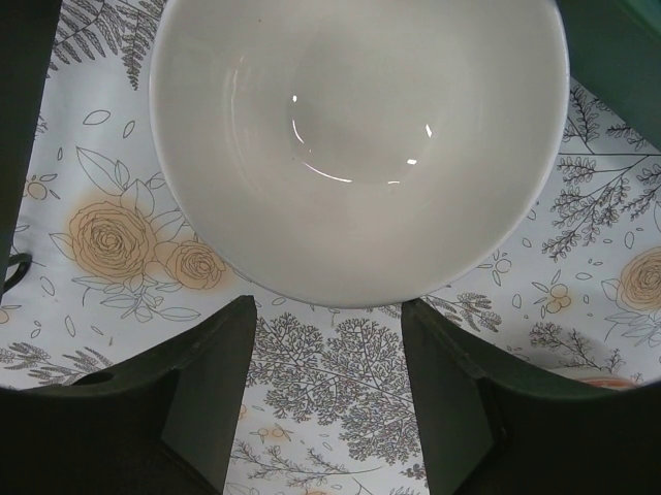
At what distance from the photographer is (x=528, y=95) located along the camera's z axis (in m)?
0.126

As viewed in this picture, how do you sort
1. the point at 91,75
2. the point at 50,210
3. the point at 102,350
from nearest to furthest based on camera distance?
1. the point at 91,75
2. the point at 50,210
3. the point at 102,350

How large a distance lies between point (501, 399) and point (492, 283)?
0.161 metres

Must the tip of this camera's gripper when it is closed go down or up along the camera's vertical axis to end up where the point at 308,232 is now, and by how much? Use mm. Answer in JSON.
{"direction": "up", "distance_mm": 26}

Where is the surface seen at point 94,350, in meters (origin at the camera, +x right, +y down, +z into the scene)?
(-0.128, 0.053, 0.218)

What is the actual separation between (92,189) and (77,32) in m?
0.064

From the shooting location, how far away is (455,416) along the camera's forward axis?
0.083 m

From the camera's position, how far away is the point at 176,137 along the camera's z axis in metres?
0.118

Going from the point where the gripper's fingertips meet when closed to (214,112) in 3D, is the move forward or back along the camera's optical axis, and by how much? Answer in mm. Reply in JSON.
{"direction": "back", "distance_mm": 21}

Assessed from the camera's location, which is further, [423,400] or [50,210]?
[50,210]

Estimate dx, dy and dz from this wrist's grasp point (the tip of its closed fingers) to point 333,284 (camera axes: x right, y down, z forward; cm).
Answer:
(0.2, -0.9, -1.6)

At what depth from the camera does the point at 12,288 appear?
0.201 m

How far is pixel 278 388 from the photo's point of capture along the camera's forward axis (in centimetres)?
23.3

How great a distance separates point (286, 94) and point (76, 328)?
0.545 ft

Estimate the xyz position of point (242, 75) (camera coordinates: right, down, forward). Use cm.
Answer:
(-2.9, -5.8, 13.4)

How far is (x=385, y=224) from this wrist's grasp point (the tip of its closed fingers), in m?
0.036

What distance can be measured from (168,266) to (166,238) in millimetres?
15

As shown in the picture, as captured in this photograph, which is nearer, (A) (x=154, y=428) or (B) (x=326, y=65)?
(A) (x=154, y=428)

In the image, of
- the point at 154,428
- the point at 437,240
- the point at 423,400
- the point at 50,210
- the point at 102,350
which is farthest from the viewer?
the point at 102,350

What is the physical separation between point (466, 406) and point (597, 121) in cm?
16.5

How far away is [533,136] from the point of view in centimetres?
12.7

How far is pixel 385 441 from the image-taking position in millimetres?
255

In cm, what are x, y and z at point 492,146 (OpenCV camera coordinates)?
(5.6, -3.6, 13.9)

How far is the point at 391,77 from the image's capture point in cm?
15.2

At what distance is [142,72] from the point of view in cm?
16.4

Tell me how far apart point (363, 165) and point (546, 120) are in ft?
0.214

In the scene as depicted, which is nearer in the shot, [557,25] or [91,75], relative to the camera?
[557,25]
